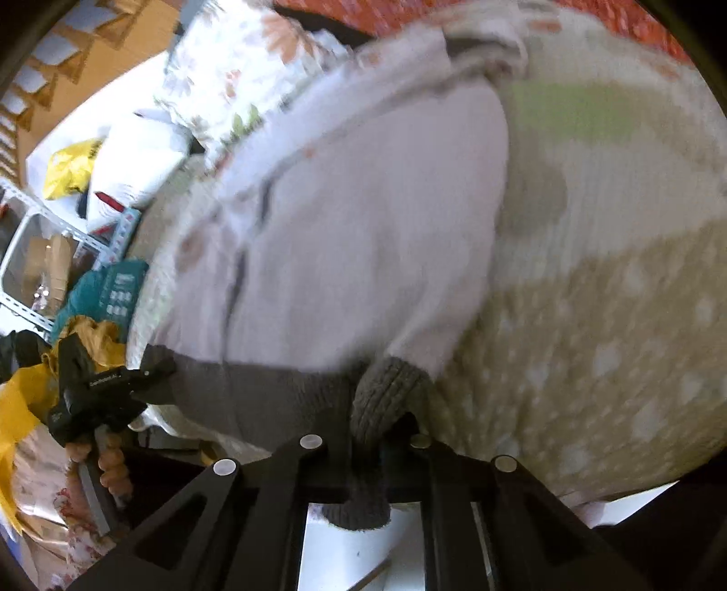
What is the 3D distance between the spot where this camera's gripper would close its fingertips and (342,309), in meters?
0.04

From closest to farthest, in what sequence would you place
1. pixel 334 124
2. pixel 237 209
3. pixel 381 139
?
1. pixel 381 139
2. pixel 334 124
3. pixel 237 209

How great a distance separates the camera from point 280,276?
0.19 metres

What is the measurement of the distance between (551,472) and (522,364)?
4.6cm

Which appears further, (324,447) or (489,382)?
(489,382)

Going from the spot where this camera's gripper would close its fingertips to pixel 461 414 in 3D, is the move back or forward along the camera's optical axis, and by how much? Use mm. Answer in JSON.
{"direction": "back", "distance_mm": 25}

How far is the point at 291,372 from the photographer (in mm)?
159

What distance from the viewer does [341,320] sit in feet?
0.48

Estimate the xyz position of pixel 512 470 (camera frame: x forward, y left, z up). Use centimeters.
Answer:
(6.1, -4.3, -4.5)

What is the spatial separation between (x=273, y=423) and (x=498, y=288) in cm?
14.7

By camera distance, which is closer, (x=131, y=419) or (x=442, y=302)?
(x=442, y=302)

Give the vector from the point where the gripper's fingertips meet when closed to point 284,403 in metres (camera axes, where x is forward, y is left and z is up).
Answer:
(0.028, 0.046, -0.017)

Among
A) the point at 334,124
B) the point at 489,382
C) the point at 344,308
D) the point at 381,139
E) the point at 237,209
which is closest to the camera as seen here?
the point at 489,382

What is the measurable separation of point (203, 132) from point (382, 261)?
68.5cm

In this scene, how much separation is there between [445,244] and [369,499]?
0.379 feet

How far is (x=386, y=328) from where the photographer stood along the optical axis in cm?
13.0

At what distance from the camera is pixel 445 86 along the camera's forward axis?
16.5cm

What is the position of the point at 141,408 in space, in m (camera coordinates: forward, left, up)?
(0.259, 0.277, -0.121)

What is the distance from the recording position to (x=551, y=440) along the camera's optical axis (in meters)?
0.08

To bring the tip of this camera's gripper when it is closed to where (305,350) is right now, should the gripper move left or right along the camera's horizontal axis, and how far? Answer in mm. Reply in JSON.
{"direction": "left", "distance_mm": 32}

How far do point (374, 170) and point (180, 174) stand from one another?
2.879 ft

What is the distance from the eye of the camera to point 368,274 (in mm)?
146

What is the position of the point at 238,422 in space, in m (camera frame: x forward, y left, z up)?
(0.182, 0.089, -0.081)

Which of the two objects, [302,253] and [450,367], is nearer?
[450,367]

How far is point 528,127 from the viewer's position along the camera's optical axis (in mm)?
120

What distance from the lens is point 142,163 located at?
0.58m

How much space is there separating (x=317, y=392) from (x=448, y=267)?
9.2cm
